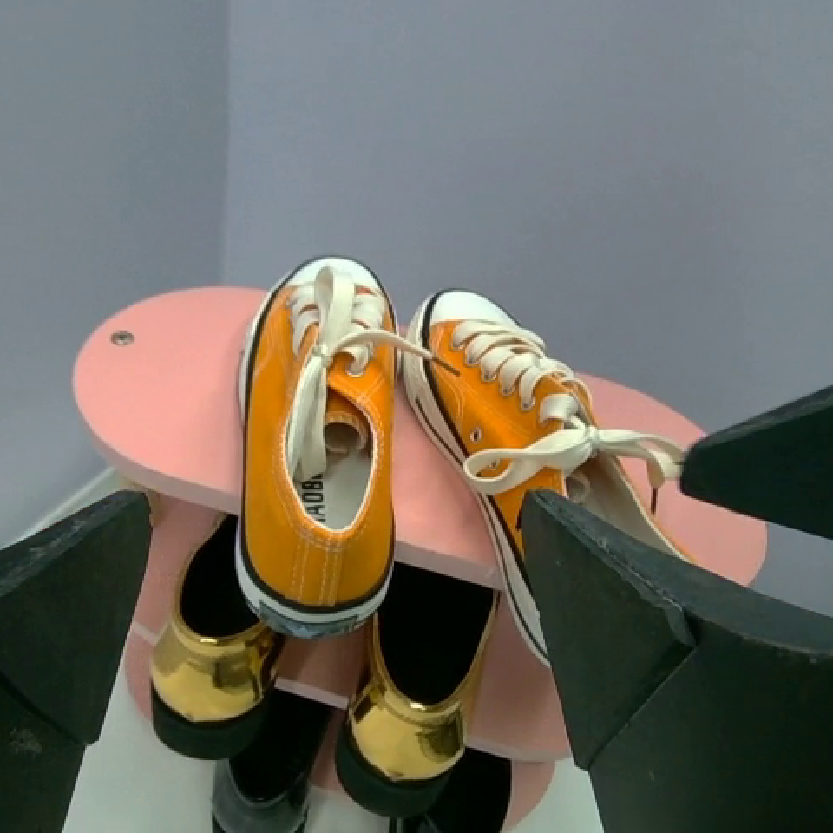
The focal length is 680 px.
1. Going 200 mm along the direction the fingers point: short of the orange sneakers seen at (311, 441) still? Return a boolean.
false
2. How far away along the pointing direction is the gold loafers seen at (209, 669) from the gripper fingertips? Answer in millimeters. Roughly is fine.
41 mm
3. To center the gripper on the orange sneakers seen at (311, 441), go left or right?
left
4. Does the TCP fall short of the top board seen at (148, 372) after 250 mm along its heading? Return a boolean.
false
